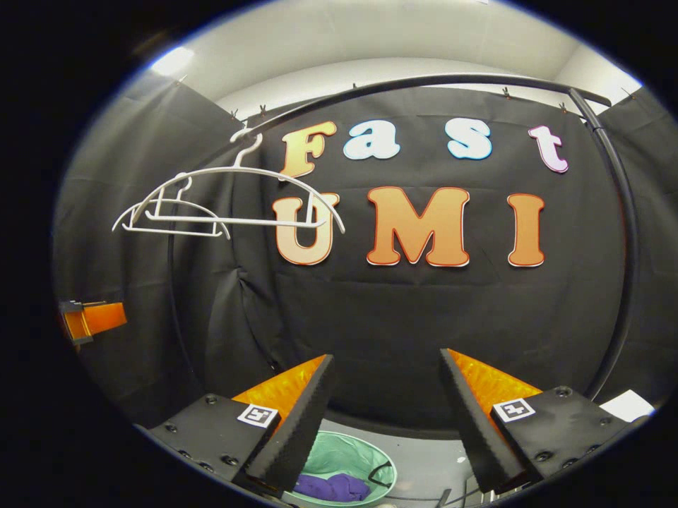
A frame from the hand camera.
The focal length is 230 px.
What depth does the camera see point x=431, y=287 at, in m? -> 0.758 m.
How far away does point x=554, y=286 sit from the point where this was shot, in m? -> 0.566 m.
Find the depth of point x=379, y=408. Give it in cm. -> 84.8 cm.
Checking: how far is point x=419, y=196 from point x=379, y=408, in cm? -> 112.2 cm.
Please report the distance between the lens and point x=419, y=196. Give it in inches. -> 31.4 in.
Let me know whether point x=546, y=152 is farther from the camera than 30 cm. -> Yes.
